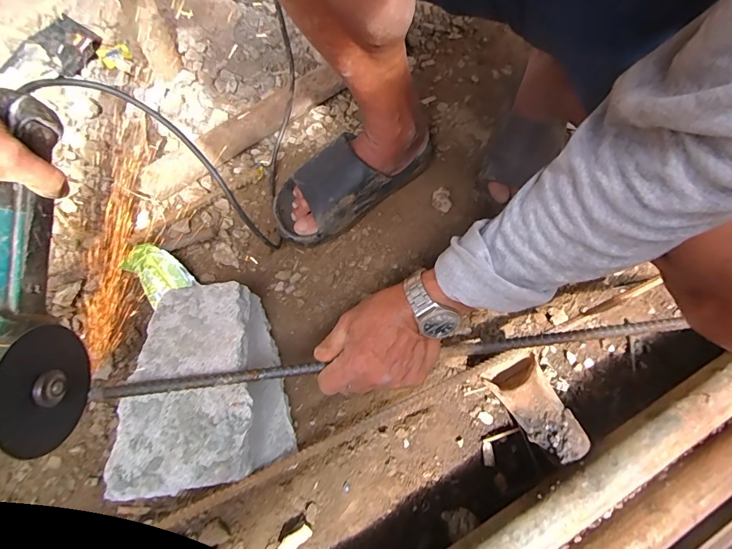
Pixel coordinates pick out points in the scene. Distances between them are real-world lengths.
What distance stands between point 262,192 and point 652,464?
0.567 metres

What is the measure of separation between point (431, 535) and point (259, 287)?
35.5 centimetres

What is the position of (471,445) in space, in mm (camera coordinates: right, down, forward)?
(121, 196, 430)

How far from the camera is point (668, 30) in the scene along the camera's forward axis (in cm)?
28.7

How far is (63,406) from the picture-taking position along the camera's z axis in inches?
12.35

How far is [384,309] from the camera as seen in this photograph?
34.2 cm

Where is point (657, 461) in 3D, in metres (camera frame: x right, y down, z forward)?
(0.285, 0.183, 0.369)

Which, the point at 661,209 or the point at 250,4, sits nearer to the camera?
the point at 661,209

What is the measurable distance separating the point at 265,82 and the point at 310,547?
66.3 cm

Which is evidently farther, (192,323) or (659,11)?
(192,323)

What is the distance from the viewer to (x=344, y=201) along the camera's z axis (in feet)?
1.637

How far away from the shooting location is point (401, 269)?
0.526 metres

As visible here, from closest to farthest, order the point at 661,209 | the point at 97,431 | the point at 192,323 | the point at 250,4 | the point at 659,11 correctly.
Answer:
the point at 661,209 < the point at 659,11 < the point at 192,323 < the point at 97,431 < the point at 250,4

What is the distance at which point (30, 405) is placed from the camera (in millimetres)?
285

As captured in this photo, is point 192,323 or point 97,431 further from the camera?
point 97,431

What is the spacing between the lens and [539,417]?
0.399 m

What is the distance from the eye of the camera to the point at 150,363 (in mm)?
374

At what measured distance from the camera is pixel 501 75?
0.672 metres

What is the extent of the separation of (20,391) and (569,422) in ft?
1.595

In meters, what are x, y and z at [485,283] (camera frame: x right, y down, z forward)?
(0.092, 0.007, 0.292)

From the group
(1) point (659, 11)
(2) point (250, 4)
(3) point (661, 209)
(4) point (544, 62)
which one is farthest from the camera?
(2) point (250, 4)

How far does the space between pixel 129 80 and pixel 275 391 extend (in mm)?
583

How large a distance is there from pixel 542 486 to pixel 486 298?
21.6cm
